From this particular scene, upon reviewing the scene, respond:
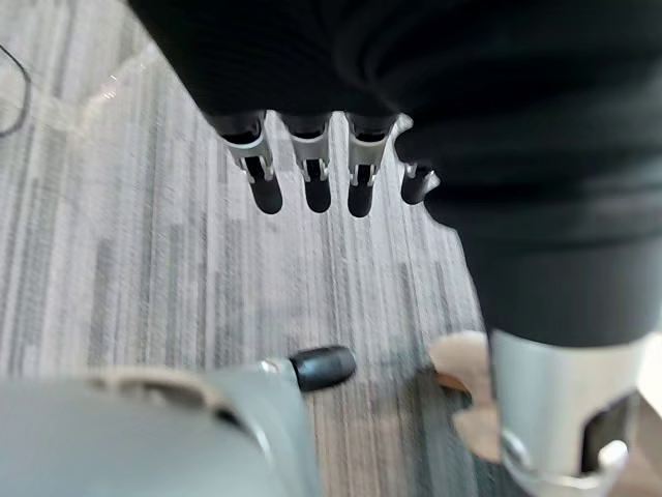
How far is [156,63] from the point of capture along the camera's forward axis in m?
0.680

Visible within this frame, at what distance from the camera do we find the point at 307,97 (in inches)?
3.16

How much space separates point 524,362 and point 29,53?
1022mm

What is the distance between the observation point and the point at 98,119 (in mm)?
623

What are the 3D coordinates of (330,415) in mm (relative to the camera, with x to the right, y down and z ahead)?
(-15, 267, 530)

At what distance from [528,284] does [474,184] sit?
0.071ft

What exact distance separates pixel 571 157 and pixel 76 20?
104.7 centimetres

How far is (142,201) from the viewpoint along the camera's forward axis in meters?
0.584

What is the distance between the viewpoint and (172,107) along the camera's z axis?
0.649 m

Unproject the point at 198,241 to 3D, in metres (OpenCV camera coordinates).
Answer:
(-0.259, -0.030, 0.574)

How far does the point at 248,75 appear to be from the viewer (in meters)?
0.074

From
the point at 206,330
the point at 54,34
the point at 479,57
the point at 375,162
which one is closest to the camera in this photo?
the point at 479,57

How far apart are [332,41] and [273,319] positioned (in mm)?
530

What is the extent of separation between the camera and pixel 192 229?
57.8 cm

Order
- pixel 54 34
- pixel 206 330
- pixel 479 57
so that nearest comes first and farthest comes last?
1. pixel 479 57
2. pixel 206 330
3. pixel 54 34

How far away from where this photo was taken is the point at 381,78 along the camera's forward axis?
0.060 metres

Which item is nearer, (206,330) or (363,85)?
(363,85)

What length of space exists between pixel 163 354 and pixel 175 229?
0.220m

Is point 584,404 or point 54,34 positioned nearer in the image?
point 584,404

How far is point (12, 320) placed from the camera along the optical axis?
0.495 meters

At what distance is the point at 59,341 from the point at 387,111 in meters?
0.641

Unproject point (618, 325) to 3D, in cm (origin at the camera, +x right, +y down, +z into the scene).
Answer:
(5.0, 1.2, 5.6)

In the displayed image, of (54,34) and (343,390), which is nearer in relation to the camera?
(343,390)
